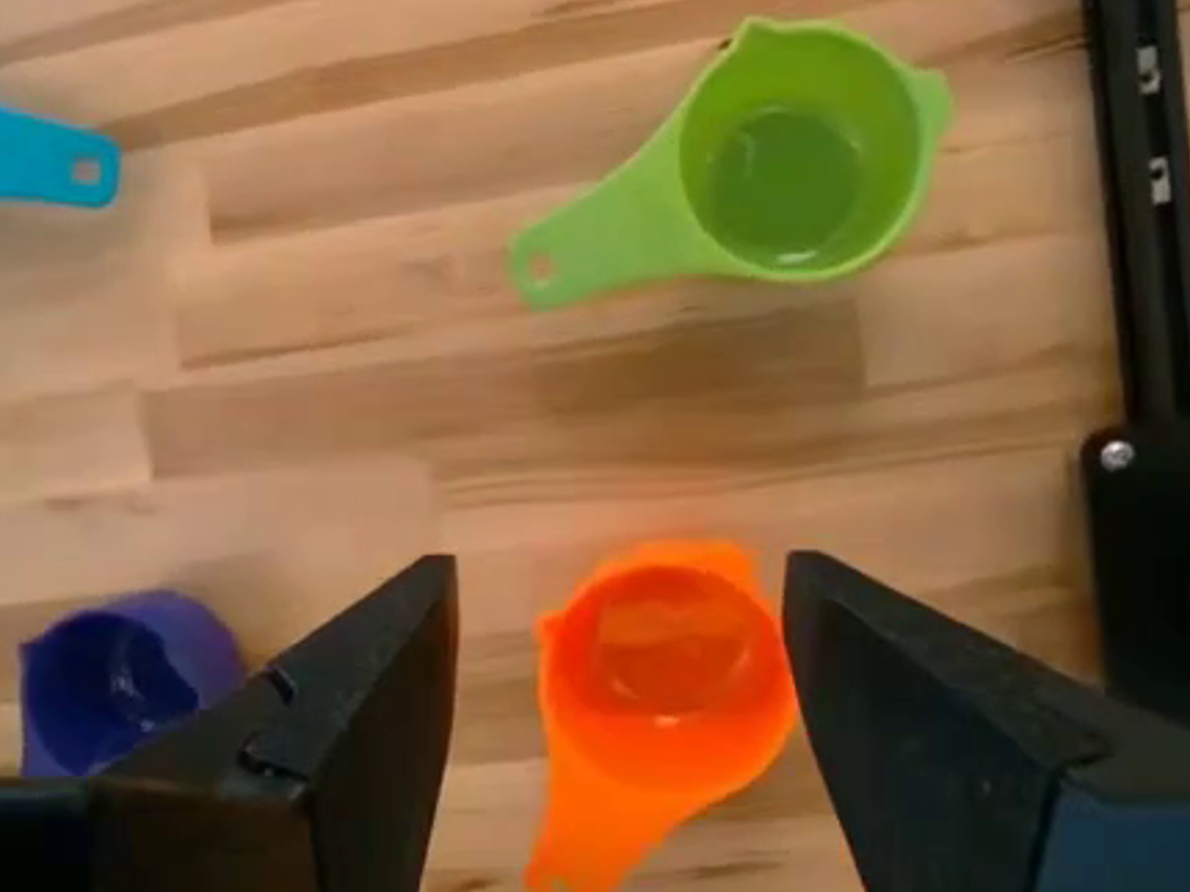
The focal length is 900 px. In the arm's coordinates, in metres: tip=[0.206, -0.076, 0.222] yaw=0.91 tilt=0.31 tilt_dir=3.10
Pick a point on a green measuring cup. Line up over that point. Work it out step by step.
Green measuring cup: at (766, 194)
Where the gripper would land: (689, 420)
Offset right in the picture ≈ 0.026 m
Offset up in the picture ≈ 0.084 m
Picture right, in the arm's axes = (cos(yaw), sin(yaw)) = (cos(0.91), sin(0.91)) = (0.614, 0.790)
Picture up, in the arm's axes = (-sin(yaw), cos(yaw)) = (-0.790, 0.614)
Move = offset right × picture right + offset up × picture up = 0.026 × (0.614, 0.790) + 0.084 × (-0.790, 0.614) = (-0.050, 0.072) m
Target = tip + move = (0.206, -0.076) + (-0.050, 0.072) = (0.156, -0.004) m
Distance to move = √((-0.050)² + 0.072²) = 0.088 m
Lined up already (within 0.02 m)? 0.088 ≥ 0.02, so no
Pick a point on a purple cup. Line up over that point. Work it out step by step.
Purple cup: at (133, 664)
Where the gripper would land: (689, 420)
Offset right in the picture ≈ -0.230 m
Offset up in the picture ≈ -0.107 m
Picture right, in the arm's axes = (cos(yaw), sin(yaw)) = (cos(0.91), sin(0.91)) = (0.614, 0.790)
Picture up, in the arm's axes = (-sin(yaw), cos(yaw)) = (-0.790, 0.614)
Move = offset right × picture right + offset up × picture up = -0.230 × (0.614, 0.790) + (-0.107) × (-0.790, 0.614) = (-0.057, -0.247) m
Target = tip + move = (0.206, -0.076) + (-0.057, -0.247) = (0.149, -0.323) m
Distance to move = √((-0.057)² + (-0.247)²) = 0.253 m
Lined up already (within 0.02 m)? 0.253 ≥ 0.02, so no
